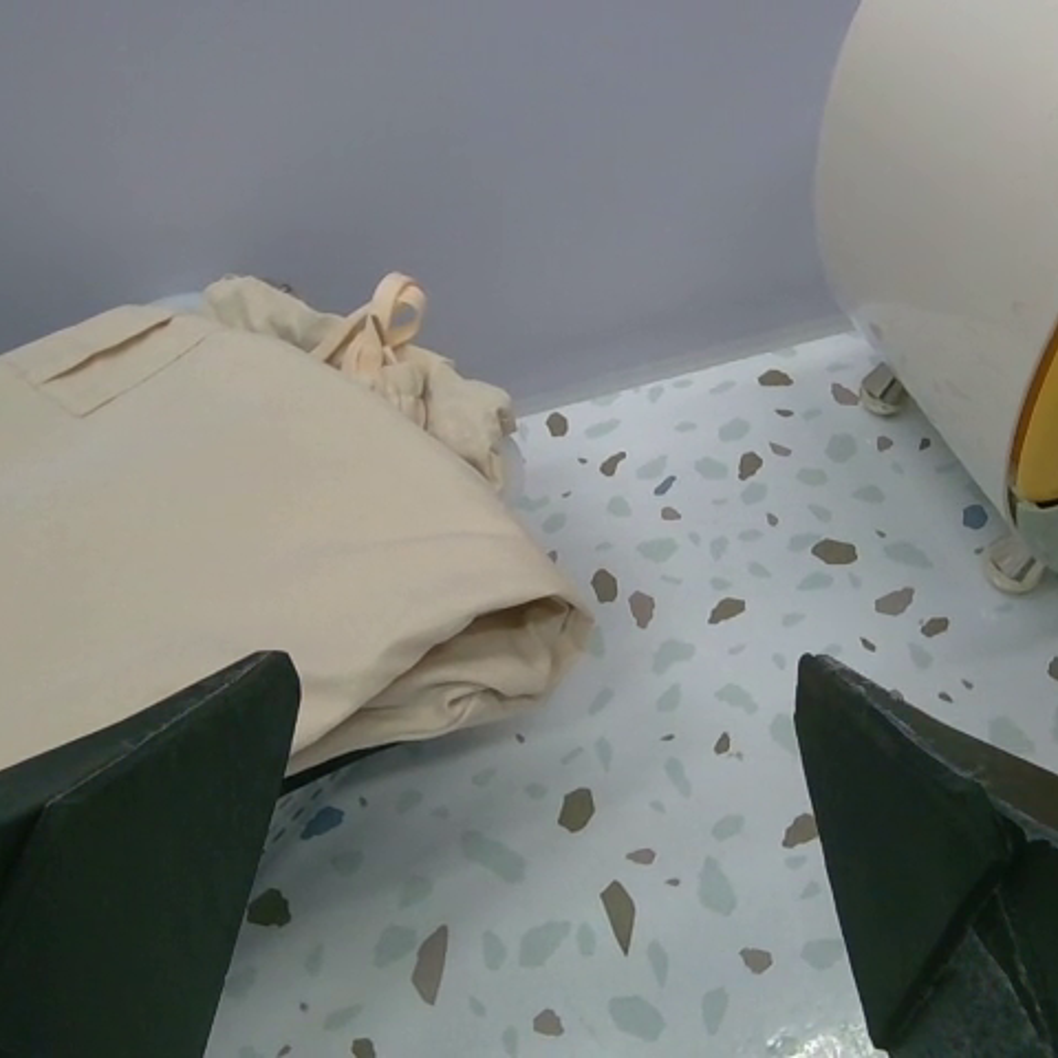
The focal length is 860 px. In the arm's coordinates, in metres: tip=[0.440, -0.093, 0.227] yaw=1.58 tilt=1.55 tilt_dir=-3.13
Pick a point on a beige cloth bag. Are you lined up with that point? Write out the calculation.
Beige cloth bag: pixel (124, 505)
Going straight down, the gripper lands at: (660, 986)
Offset right in the image ≈ -0.162 m
Offset up in the image ≈ 0.122 m
Image right, in the arm's axes = (cos(yaw), sin(yaw)) = (cos(1.58), sin(1.58)) = (-0.009, 1.000)
Image up, in the arm's axes = (-sin(yaw), cos(yaw)) = (-1.000, -0.009)
Move = offset right × image right + offset up × image up = -0.162 × (-0.009, 1.000) + 0.122 × (-1.000, -0.009) = (-0.121, -0.163) m
New position = tip + move = (0.440, -0.093) + (-0.121, -0.163) = (0.319, -0.256) m
Distance to move = √((-0.121)² + (-0.163)²) = 0.203 m
Lined up (within 0.02 m)? 0.203 ≥ 0.02, so no
